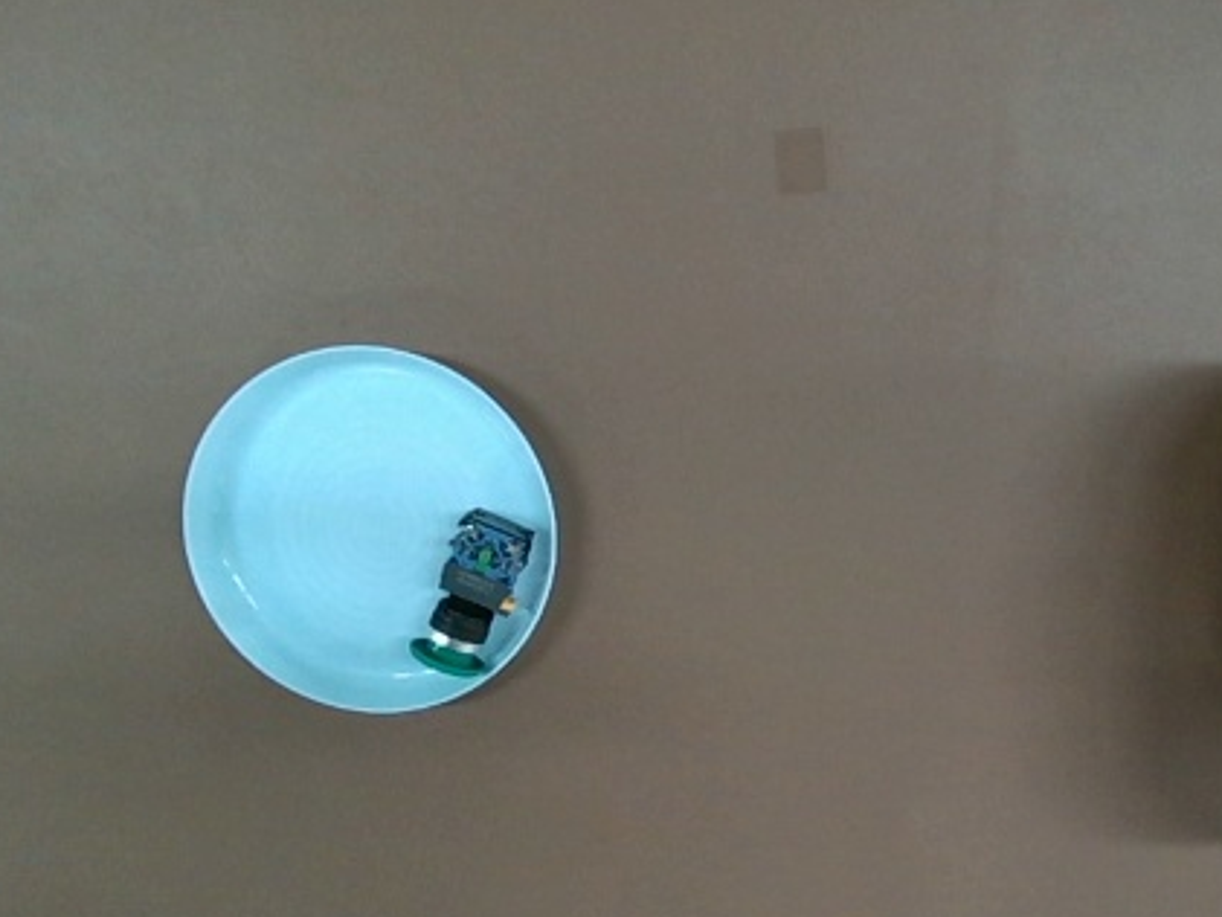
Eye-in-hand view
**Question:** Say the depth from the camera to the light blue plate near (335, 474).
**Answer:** 564 mm, roughly.

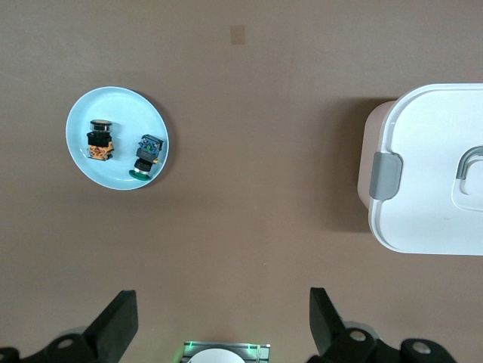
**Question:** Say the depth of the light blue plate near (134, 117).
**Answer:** 524 mm, roughly.

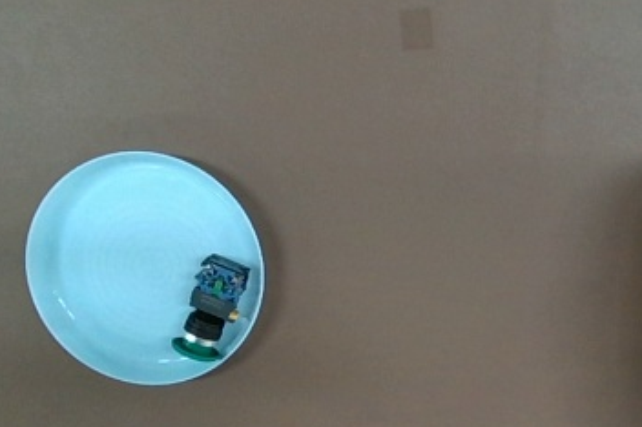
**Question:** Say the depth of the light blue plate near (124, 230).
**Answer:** 555 mm, roughly.

